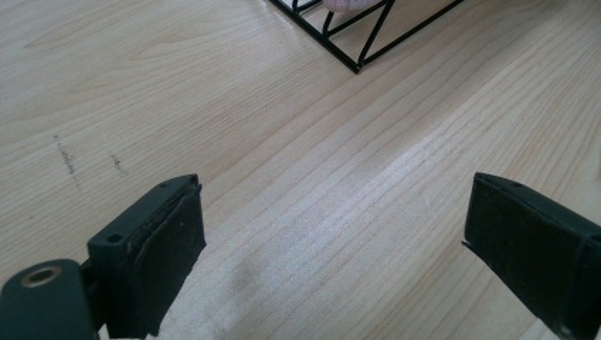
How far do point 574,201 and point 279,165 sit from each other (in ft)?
0.483

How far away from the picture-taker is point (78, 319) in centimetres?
5.0

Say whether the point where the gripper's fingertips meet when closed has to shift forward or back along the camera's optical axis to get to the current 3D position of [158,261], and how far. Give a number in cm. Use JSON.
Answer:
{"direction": "back", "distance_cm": 4.1}

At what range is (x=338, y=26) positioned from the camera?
0.668ft

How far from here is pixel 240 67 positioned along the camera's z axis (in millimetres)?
190

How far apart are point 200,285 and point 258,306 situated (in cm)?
2.8

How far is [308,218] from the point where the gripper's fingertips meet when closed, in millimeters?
39

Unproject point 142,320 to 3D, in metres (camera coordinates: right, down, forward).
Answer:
(-0.035, 0.033, 0.067)

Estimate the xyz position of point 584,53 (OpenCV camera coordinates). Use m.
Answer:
(0.178, -0.074, 0.192)

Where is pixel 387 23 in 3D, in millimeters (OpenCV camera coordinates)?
(58, -98, 205)

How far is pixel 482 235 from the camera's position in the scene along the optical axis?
7.4 cm

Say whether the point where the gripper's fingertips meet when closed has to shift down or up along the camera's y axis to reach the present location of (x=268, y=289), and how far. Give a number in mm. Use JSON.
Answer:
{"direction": "down", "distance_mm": 45}

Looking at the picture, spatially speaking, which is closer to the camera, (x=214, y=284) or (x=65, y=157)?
(x=214, y=284)

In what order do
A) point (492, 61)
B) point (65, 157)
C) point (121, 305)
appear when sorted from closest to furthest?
point (121, 305), point (65, 157), point (492, 61)

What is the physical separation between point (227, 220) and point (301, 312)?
54 millimetres

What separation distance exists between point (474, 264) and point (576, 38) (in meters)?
0.172

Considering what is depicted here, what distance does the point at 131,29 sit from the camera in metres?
0.206

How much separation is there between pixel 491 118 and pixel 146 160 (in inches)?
7.50

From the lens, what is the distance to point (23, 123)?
0.173 m

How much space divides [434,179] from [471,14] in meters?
0.132

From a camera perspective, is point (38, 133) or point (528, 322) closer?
point (528, 322)

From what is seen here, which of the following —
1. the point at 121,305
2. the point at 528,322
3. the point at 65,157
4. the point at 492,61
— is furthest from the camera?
the point at 492,61

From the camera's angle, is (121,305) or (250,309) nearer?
(121,305)

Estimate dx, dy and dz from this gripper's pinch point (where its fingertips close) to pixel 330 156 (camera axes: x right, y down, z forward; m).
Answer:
(0.006, -0.015, 0.049)

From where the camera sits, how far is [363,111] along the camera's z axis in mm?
175

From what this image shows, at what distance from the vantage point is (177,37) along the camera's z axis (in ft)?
0.661

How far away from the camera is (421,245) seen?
142mm
